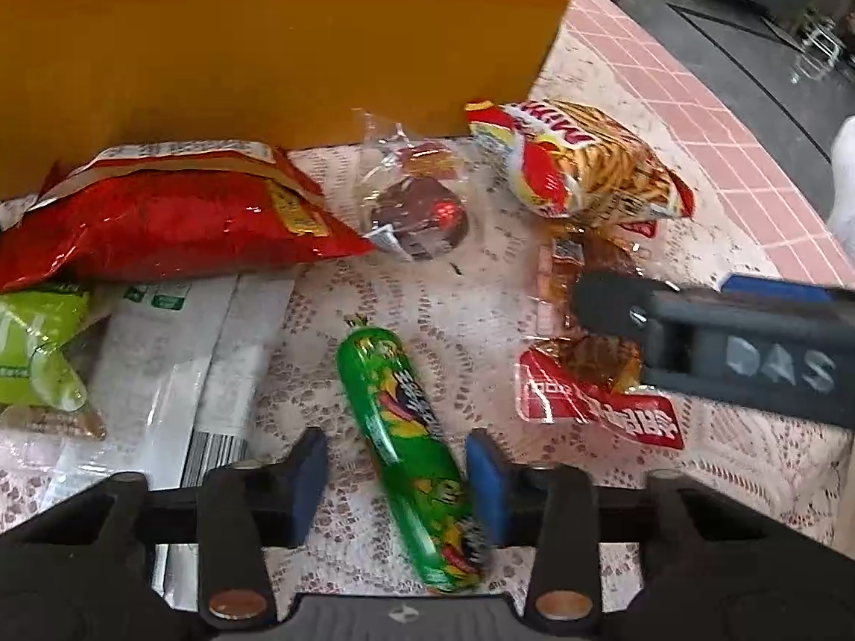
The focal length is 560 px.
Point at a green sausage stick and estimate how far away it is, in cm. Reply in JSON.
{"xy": [412, 462], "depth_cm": 15.2}
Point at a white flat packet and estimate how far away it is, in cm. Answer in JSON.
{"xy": [176, 379], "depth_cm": 15.7}
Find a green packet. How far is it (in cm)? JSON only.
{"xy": [5, 349], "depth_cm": 11.5}
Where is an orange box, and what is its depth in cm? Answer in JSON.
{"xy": [206, 36], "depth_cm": 17.2}
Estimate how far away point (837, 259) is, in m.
0.324
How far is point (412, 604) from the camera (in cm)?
6.2
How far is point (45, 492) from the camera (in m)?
0.137
